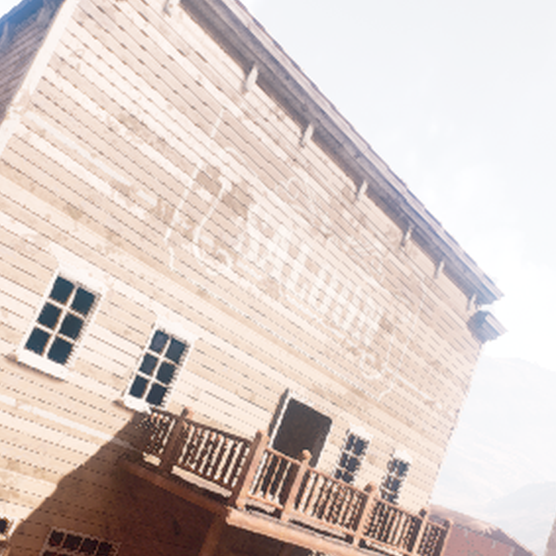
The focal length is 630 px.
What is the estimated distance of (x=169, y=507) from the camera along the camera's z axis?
37.6ft

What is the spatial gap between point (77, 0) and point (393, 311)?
952 cm

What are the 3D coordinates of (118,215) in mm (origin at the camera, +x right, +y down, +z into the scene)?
(-2648, -977, 10731)

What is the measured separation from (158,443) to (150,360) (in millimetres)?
14688

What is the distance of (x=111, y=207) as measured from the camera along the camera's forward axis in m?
10.6

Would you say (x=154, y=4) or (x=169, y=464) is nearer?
(x=169, y=464)

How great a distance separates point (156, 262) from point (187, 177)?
1.64 m

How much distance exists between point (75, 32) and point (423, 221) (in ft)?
30.0

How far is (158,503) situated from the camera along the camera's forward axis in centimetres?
1126

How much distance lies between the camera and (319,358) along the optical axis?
1403 cm

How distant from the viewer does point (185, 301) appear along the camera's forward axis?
11.6m

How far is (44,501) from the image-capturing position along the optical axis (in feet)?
32.3

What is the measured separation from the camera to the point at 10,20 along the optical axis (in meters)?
11.8

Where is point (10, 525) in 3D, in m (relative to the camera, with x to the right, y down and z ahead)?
(-4.24, 3.93, 9.47)

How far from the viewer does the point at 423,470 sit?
1694cm

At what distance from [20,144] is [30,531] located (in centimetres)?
602

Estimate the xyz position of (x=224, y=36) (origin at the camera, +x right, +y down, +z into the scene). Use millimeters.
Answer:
(-958, -4250, 12138)

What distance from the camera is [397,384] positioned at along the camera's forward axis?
1598cm

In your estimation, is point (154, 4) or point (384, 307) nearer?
point (154, 4)

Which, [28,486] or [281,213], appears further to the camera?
[281,213]

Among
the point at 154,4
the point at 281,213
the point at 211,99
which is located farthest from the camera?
the point at 281,213

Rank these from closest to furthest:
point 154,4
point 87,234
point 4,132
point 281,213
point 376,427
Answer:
point 4,132 < point 87,234 < point 154,4 < point 281,213 < point 376,427

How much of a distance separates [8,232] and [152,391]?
24.1ft
